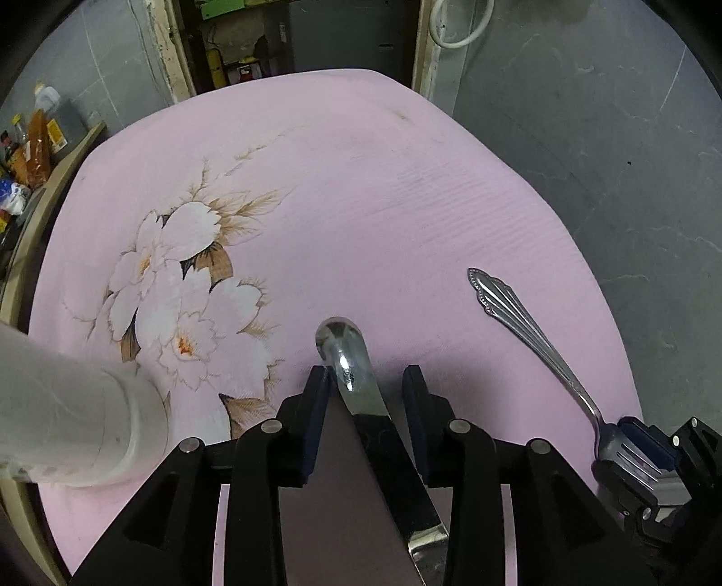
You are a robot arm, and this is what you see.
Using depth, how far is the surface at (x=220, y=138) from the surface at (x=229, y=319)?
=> About 180 mm
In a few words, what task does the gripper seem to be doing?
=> Picking up cutlery from a table
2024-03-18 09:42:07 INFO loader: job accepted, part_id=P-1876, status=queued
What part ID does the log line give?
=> The part ID in the log line is P-1876.
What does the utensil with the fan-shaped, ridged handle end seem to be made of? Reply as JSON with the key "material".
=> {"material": "metal"}
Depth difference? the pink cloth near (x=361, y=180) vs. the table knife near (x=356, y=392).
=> About 58 mm
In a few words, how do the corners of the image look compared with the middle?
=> Darker, with a vignette effect
